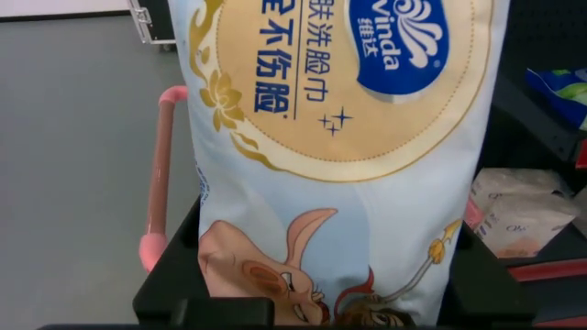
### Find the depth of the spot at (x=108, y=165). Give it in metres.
~1.71 m.

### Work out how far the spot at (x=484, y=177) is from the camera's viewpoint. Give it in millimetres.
~708 mm.

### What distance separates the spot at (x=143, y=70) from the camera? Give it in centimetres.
~233 cm.

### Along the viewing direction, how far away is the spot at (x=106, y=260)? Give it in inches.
~53 in.

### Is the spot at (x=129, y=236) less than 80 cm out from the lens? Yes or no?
No.

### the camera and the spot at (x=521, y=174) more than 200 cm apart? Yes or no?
No.

